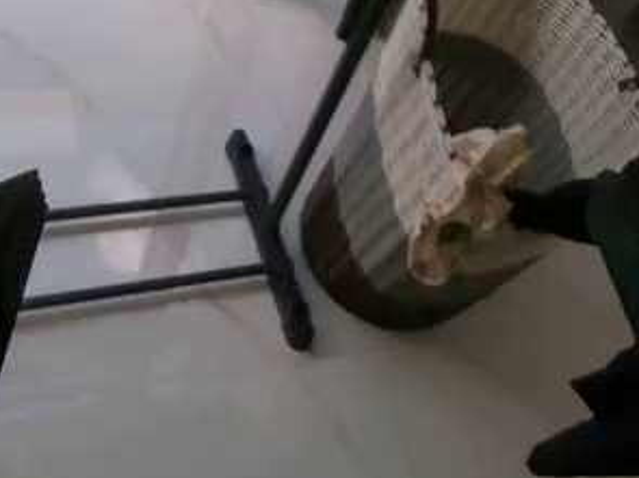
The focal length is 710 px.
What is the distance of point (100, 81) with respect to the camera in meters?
1.239

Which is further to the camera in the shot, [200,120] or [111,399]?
[200,120]

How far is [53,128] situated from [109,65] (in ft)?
0.612

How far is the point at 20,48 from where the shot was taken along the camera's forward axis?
121.6cm

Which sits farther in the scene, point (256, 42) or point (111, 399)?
point (256, 42)

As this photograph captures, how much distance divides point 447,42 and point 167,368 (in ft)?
2.212

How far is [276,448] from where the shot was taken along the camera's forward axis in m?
1.006

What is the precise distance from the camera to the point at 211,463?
3.152ft

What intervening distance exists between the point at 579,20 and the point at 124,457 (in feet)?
2.942

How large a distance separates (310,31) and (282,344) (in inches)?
29.10

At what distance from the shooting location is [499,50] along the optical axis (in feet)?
3.872

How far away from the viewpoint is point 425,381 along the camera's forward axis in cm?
115.6

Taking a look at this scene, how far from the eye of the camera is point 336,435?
1050 mm

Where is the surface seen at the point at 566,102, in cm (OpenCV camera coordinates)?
(36.6, -20.6, 109.1)

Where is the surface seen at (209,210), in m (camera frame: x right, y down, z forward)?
(-0.189, -0.047, 1.176)

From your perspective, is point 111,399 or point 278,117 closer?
point 111,399

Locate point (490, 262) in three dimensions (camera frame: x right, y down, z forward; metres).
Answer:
(0.205, 0.029, 0.890)

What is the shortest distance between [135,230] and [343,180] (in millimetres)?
342

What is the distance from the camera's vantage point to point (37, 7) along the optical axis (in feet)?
4.197

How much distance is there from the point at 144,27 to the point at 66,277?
576mm

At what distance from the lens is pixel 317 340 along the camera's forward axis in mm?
1122
